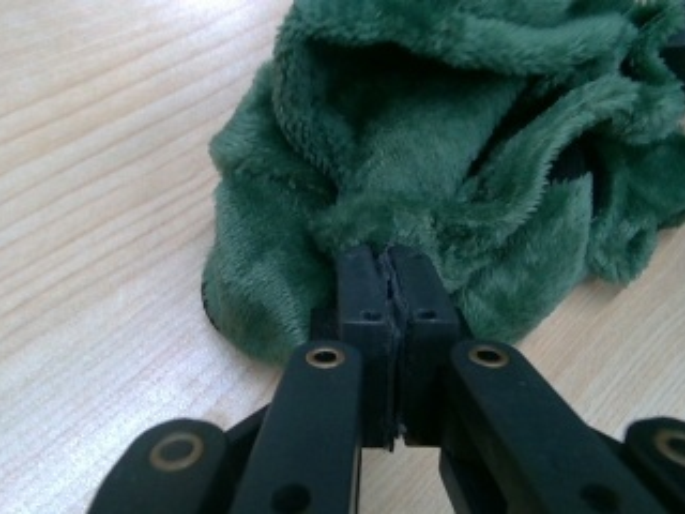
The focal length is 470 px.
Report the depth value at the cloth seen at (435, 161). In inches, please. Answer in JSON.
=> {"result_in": 4.3}
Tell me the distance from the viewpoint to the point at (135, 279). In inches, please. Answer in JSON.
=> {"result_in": 5.5}
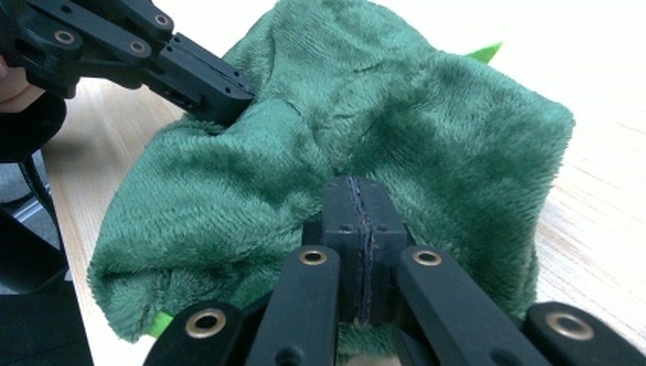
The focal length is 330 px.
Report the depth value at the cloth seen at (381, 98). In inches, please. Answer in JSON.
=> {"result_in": 4.9}
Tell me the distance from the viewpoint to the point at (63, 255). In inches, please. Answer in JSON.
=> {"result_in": 15.1}
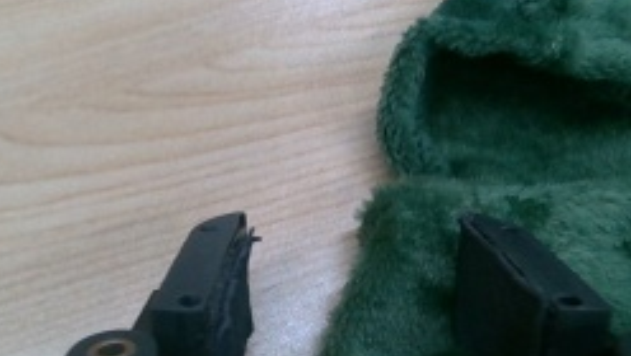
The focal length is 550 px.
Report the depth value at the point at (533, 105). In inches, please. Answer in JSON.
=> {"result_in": 5.6}
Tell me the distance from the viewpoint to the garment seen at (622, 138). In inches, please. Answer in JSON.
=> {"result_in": 5.6}
